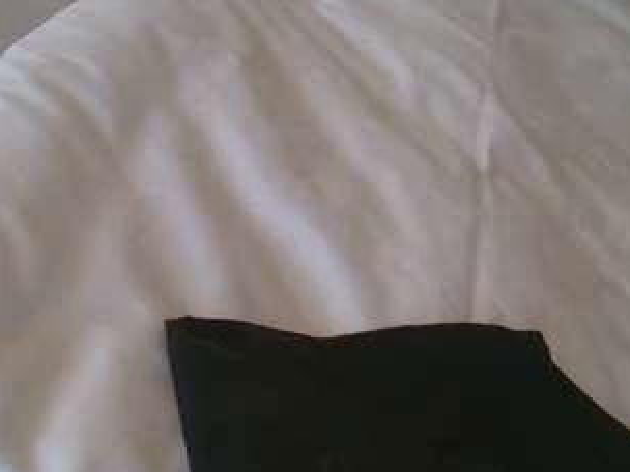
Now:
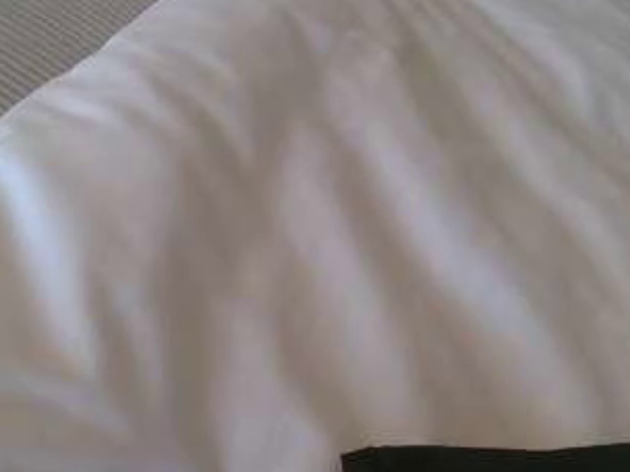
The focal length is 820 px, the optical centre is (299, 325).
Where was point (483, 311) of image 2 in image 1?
[289, 242]
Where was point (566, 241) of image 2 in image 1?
[366, 196]
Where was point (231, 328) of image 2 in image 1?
[89, 247]
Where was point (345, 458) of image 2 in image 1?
[166, 328]
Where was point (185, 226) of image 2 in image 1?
[58, 181]
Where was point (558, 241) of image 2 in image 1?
[359, 195]
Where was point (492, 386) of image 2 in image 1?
[289, 291]
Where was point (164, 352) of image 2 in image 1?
[38, 260]
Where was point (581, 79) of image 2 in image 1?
[407, 78]
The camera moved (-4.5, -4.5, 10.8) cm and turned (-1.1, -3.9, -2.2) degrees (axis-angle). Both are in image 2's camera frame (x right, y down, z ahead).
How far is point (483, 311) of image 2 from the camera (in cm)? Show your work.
Same point in image 1: (289, 242)
Lens distortion: small
With the camera's turn undone = (289, 242) rotated by (1.1, 3.9, 2.2) degrees = (348, 227)
Shift in x = 348 - 483 = -135 px
Pixels from centre = 348 - 299 = 49 px
Depth = (focal length * move right - pixels from centre * move ahead) / shift = (820 * (-4.5) - 49 * 10.8) / (-135) = (-3690 - 529.2) / (-135) = -4219.2 / (-135) = 31.3 cm
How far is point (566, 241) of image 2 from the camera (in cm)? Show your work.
Same point in image 1: (366, 196)
Lens distortion: small
With the camera's turn undone = (366, 196) rotated by (1.1, 3.9, 2.2) degrees = (428, 182)
Shift in x = 428 - 566 = -138 px
Pixels from centre = 428 - 299 = 129 px
Depth = (focal length * move right - pixels from centre * move ahead) / shift = (820 * (-4.5) - 129 * 10.8) / (-138) = (-3690 - 1393.2) / (-138) = -5083.2 / (-138) = 36.8 cm
